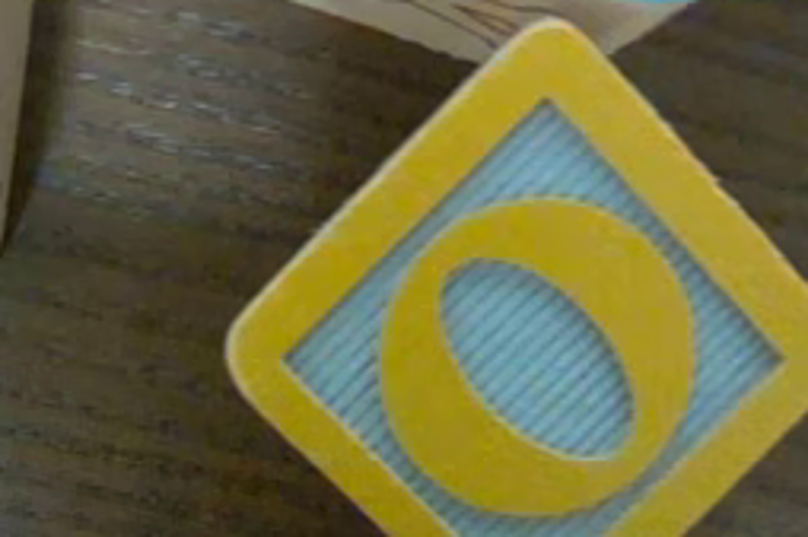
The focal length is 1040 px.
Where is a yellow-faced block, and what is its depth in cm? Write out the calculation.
Position in the image: (542, 344)
Edges: (371, 514), (708, 177)
Apparent size = √((708 − 371)² + (514 − 177)²) = 477 px
True size ≈ 2.9 cm
Distance = focal length × true size ÷ apparent size = 1040 × 2.9 ÷ 477 = 6.3 cm
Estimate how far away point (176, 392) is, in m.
0.093
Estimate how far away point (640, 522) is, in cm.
6.6
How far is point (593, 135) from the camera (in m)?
0.061
